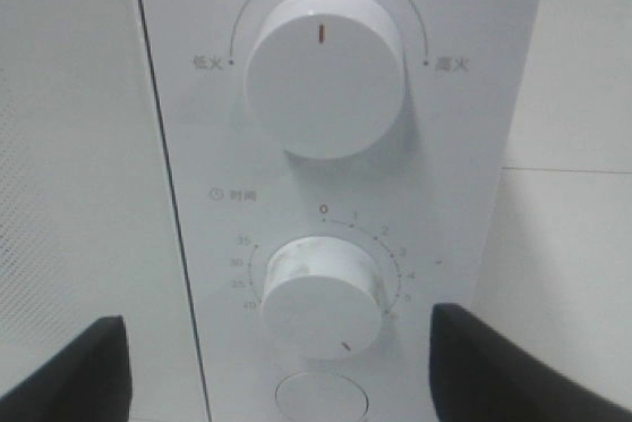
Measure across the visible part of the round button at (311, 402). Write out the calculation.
True size ≈ 3.6 cm
Endpoints: (276, 402), (367, 402)
Size in pixels = 367 - 276 = 91 px
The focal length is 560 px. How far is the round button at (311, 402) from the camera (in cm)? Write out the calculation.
Distance from the camera = focal length × true size / size in pixels = 560 × 3.6 / 91 = 22.2 cm
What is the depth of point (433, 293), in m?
0.181
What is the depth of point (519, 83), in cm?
13.9
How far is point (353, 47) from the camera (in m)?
0.122
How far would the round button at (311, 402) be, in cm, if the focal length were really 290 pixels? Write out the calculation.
Distance from the camera = focal length × true size / size in pixels = 290 × 3.6 / 91 = 11.5 cm
